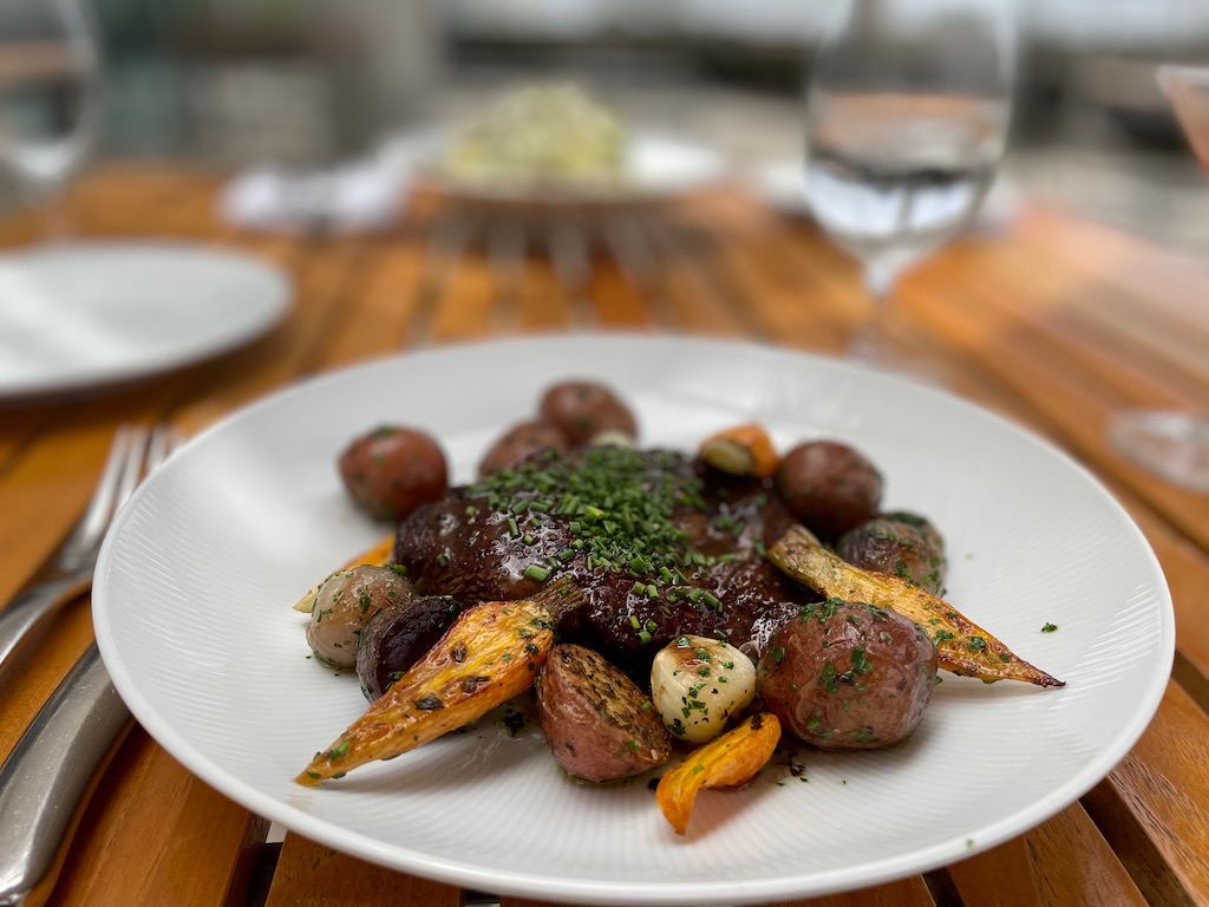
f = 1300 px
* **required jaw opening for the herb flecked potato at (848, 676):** 4.4 cm
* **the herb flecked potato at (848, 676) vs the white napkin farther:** the white napkin
